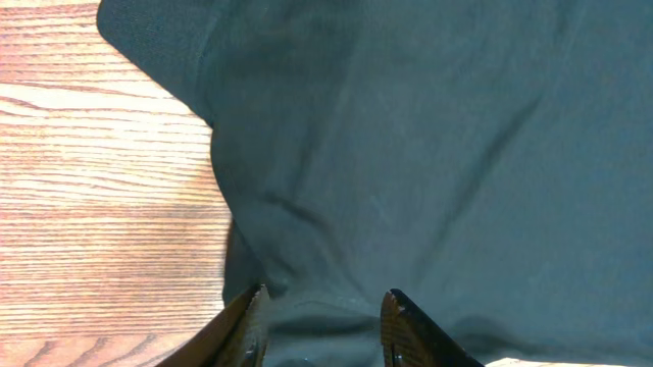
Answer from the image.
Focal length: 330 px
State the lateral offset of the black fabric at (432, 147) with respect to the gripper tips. For the black fabric at (432, 147): 7.4 cm to the right.
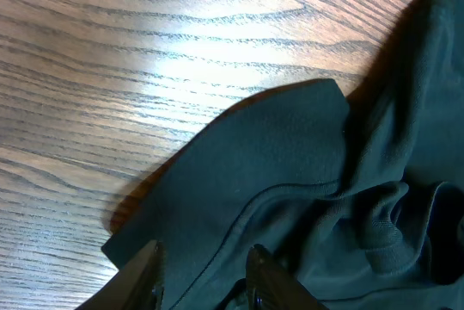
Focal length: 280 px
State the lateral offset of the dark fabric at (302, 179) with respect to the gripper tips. For the dark fabric at (302, 179): 5.7 cm to the right.
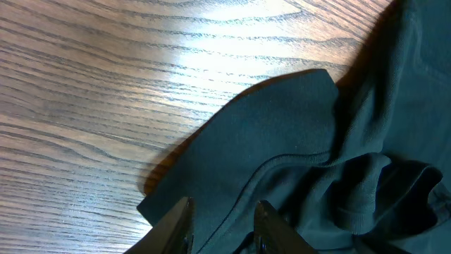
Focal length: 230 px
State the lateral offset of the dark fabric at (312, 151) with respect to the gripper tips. For the dark fabric at (312, 151): 6.2 cm to the right.
